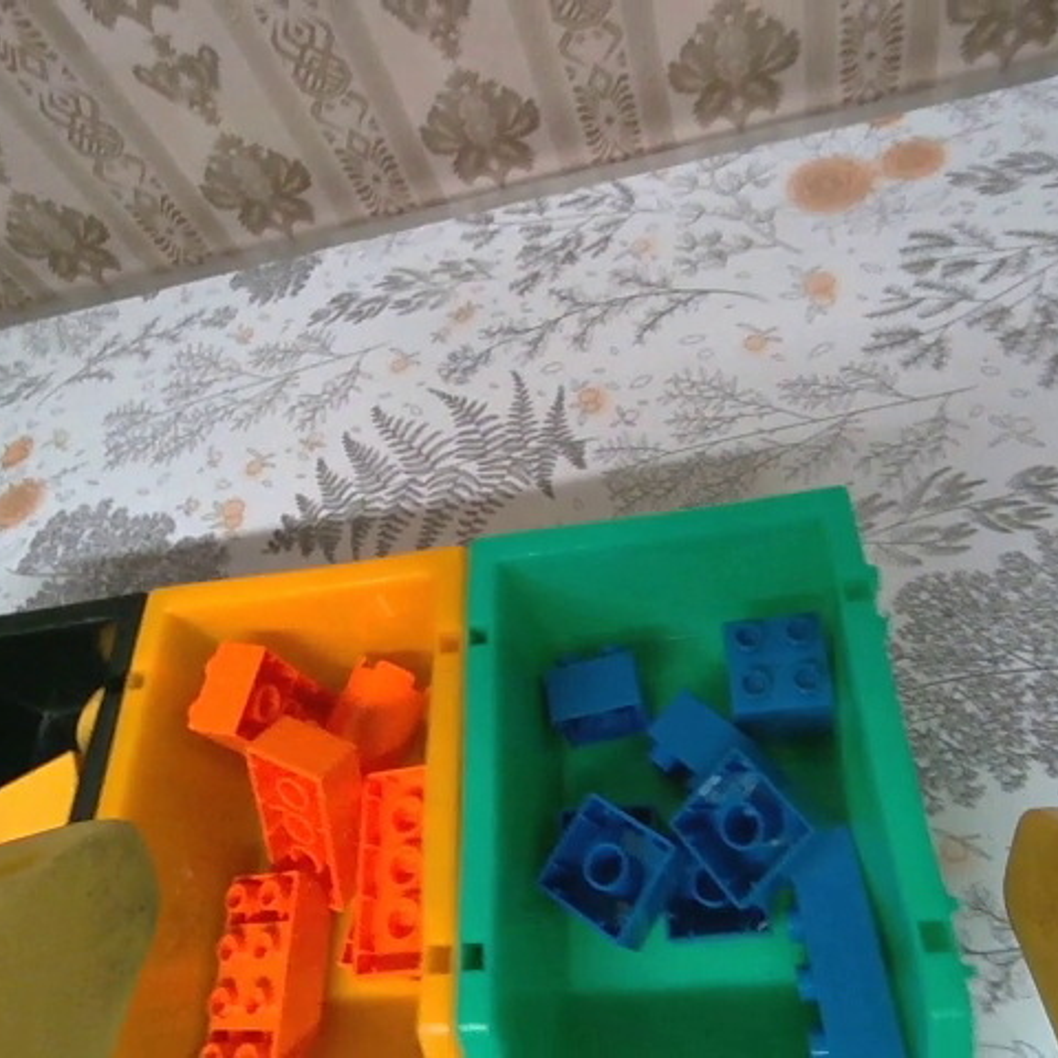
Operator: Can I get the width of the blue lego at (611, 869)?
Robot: 36 millimeters
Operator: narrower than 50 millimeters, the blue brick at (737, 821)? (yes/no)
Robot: yes
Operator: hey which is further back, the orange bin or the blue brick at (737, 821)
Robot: the orange bin
